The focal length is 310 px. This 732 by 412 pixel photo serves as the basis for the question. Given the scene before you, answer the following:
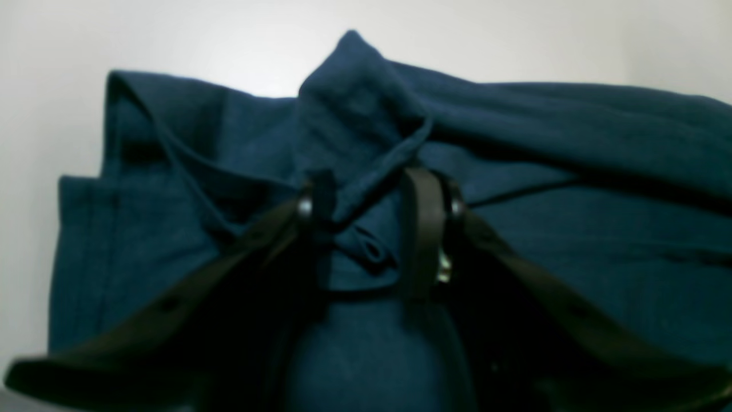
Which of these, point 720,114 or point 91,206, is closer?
point 91,206

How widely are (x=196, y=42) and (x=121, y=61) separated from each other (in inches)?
1.18

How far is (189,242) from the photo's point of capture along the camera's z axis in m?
0.11

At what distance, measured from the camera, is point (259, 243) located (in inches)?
3.11

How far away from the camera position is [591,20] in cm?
16.1

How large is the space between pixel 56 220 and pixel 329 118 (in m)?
0.11

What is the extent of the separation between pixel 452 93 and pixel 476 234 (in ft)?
0.25

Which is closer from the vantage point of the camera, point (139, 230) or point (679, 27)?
point (139, 230)

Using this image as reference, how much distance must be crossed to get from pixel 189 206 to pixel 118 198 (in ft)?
0.07

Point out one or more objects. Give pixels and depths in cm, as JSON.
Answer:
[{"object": "shirt", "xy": [572, 240], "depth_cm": 13.6}]

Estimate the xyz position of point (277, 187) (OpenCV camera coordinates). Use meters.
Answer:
(-0.035, -0.008, 0.115)

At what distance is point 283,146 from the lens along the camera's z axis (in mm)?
123

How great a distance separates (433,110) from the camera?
0.423 feet

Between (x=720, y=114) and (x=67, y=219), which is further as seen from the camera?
(x=720, y=114)

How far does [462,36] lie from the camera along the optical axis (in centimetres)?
14.8

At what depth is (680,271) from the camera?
13.9 cm

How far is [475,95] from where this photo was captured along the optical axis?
136mm

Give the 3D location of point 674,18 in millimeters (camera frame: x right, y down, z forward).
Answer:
(171, -108, 172)
